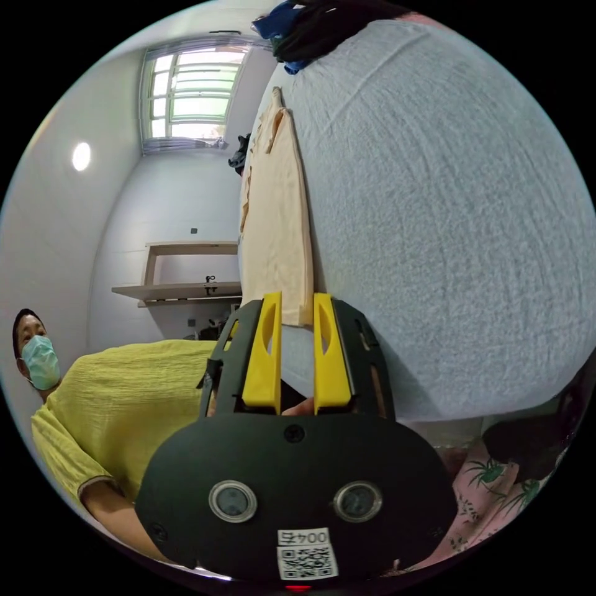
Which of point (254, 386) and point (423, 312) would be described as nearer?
point (254, 386)

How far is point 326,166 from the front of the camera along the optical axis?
155 millimetres

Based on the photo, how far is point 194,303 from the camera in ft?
7.428

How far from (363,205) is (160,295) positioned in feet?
7.857

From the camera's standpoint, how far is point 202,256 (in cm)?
275.6

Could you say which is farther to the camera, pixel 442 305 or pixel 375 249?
pixel 375 249

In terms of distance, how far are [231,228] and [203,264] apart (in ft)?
2.641

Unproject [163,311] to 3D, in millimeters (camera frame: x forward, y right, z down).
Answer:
(2073, -1997, 148)

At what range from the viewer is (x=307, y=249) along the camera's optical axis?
18.8 centimetres

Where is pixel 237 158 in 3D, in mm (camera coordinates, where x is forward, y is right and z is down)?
(1805, -854, -1964)

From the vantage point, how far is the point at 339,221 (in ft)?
0.484

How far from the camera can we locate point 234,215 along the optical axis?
8.891 feet

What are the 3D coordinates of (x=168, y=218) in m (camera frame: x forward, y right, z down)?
(2.276, -2.271, -1.445)

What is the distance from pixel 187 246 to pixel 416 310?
306.6 centimetres

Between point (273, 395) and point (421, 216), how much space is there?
0.120 m

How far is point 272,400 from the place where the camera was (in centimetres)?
5.9

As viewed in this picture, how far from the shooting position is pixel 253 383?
64 mm

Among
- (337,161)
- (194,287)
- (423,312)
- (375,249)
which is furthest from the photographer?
(194,287)

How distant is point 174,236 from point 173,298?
1.113 metres

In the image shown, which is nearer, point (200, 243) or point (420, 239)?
point (420, 239)

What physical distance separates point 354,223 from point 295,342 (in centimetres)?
16.7

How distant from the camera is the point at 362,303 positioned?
0.129 metres

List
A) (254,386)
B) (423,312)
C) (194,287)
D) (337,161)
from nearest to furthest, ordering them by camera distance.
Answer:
(254,386)
(423,312)
(337,161)
(194,287)
